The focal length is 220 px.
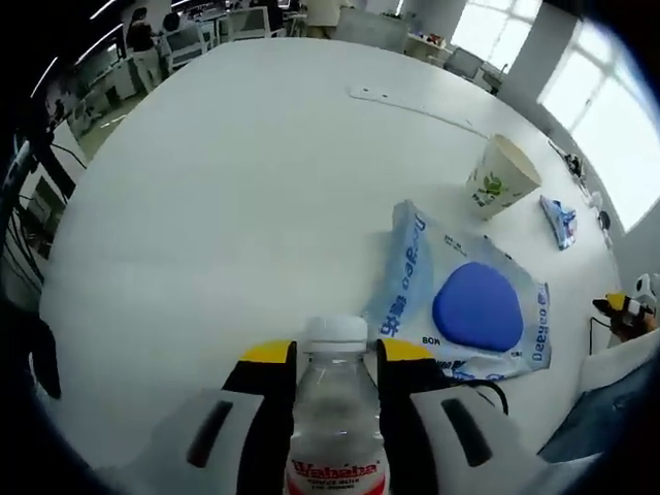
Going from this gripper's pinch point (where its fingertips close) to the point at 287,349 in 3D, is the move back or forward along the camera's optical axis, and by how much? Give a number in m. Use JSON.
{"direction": "back", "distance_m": 0.026}

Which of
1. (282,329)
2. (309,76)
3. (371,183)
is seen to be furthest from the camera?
(309,76)

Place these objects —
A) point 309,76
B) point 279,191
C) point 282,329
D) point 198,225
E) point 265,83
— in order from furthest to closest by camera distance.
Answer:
point 309,76 → point 265,83 → point 279,191 → point 198,225 → point 282,329

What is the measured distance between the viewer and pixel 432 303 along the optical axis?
143 millimetres

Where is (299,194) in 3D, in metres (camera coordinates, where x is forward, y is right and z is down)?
(0.180, -0.032, -0.043)

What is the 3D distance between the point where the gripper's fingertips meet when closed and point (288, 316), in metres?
0.031

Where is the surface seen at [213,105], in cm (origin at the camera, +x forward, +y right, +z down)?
(23.4, -18.1, -20.5)

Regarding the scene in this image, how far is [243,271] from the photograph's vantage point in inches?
5.61

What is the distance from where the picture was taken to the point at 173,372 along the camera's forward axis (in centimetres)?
9.9

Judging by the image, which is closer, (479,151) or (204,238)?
(204,238)

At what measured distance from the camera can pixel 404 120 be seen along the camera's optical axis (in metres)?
0.274

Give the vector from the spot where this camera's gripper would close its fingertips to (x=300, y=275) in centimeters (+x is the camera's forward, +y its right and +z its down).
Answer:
(2.4, -2.2, -2.9)

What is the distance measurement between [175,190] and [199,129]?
0.343 ft

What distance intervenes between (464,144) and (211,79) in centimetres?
48.4

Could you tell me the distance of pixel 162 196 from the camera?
0.516 feet

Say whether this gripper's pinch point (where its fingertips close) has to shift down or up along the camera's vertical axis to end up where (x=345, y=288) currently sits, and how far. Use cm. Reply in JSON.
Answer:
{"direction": "up", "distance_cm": 2.0}

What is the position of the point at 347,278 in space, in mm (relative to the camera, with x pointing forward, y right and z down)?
(153, 7, 24)

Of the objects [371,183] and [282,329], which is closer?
[282,329]

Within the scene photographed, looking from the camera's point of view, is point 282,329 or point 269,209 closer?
point 282,329

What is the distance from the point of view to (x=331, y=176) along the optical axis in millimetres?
194

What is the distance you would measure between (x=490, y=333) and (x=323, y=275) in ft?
0.477

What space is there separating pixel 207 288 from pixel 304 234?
0.083 metres

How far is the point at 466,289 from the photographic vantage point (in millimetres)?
148

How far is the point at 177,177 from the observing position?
16.9cm

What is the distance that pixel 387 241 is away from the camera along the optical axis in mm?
172

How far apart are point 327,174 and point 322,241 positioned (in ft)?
0.230

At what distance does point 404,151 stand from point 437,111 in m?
0.197
